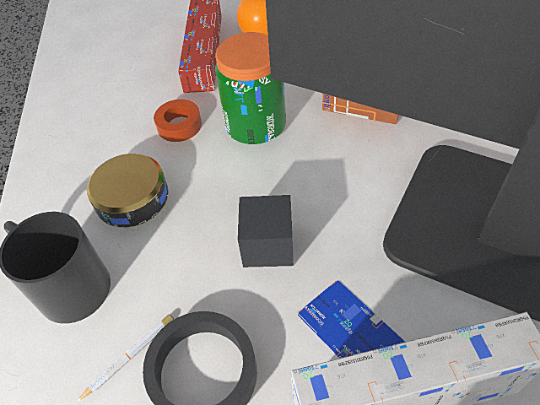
camera-to-box located at (200, 46) distance = 681 millimetres
camera depth of the surface at (207, 17) = 723 millimetres
measured distance the box located at (200, 46) to the surface at (207, 17) = 69 millimetres
the jar located at (249, 89) z-depth = 542 millimetres
farther object (the surface at (506, 159) | the surface at (138, 25)) = the surface at (138, 25)
